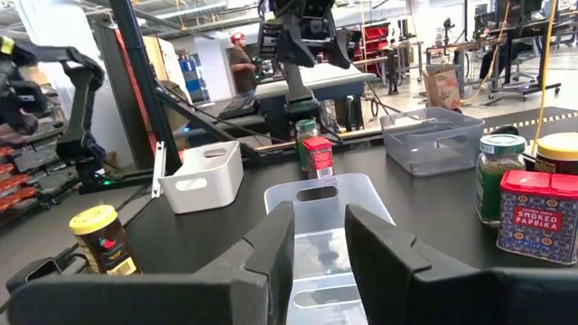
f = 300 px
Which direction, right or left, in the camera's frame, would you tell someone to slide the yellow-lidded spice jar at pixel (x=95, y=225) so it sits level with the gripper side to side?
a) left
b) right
b
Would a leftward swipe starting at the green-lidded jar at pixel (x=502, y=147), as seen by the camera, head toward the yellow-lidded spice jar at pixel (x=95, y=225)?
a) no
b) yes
b
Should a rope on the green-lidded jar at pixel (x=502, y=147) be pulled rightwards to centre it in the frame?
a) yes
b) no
b
